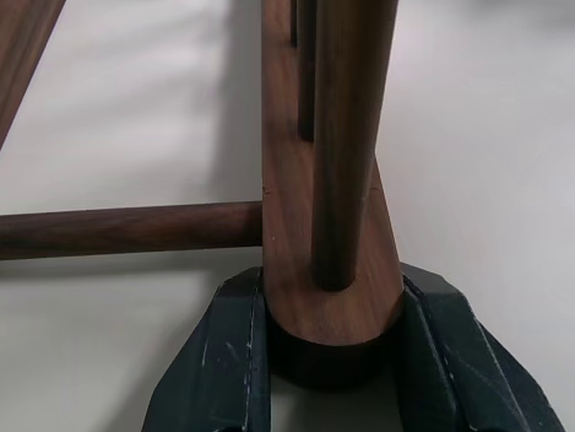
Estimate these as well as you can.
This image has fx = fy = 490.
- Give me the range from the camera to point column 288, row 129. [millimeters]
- 109 millimeters
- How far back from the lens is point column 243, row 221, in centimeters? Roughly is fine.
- 10 centimeters
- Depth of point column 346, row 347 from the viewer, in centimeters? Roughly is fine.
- 8 centimeters
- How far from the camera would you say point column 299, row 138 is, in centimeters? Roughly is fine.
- 11 centimeters
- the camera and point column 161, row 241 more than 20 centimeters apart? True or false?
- False
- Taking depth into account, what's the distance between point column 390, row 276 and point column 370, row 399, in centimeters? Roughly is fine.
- 2 centimeters
